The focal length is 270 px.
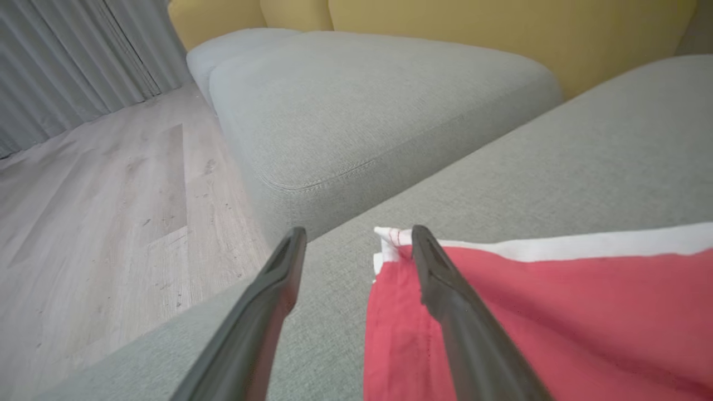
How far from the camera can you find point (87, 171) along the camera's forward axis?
150.1 centimetres

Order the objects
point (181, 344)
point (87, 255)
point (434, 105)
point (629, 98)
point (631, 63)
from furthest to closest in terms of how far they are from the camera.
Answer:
point (87, 255)
point (631, 63)
point (434, 105)
point (629, 98)
point (181, 344)

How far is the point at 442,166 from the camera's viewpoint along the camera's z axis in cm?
38.6

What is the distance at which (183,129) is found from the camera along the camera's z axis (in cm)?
165.7

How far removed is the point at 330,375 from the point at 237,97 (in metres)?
0.677

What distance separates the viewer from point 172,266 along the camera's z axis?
2.550 ft

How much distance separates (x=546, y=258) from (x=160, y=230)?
110.0 cm

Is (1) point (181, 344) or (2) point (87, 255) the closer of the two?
(1) point (181, 344)

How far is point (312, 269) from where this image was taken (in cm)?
19.3

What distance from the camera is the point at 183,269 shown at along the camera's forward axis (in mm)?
758

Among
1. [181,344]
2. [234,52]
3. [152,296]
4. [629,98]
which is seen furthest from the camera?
[234,52]

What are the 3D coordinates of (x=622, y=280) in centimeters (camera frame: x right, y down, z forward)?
(11.0, 2.8, 10.8)

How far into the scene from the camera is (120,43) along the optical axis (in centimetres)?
231.4

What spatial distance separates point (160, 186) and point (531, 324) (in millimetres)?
1397

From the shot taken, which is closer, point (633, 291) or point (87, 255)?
point (633, 291)

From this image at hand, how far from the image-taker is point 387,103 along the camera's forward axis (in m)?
0.408

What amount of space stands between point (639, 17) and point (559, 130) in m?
0.391

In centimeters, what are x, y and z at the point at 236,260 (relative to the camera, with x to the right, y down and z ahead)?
(-32.9, 13.0, 74.6)

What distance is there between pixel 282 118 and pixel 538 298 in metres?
0.440

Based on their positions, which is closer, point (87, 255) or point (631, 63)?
point (631, 63)

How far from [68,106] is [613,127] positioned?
3710 mm

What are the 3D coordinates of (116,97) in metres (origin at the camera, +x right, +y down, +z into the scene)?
(-2.284, -1.104, 2.489)

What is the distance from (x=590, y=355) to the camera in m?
0.100
